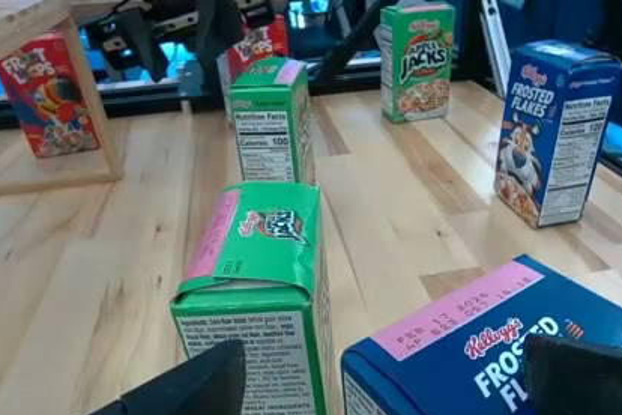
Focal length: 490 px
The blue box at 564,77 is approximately 7.4 centimetres in width.
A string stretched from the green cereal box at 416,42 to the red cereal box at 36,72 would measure 41.6 centimetres.
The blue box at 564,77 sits 32.3 centimetres from the camera.
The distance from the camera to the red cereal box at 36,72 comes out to 51.1 centimetres.
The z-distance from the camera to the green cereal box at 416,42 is 55.5 centimetres.
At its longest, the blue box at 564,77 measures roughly 13.1 centimetres.
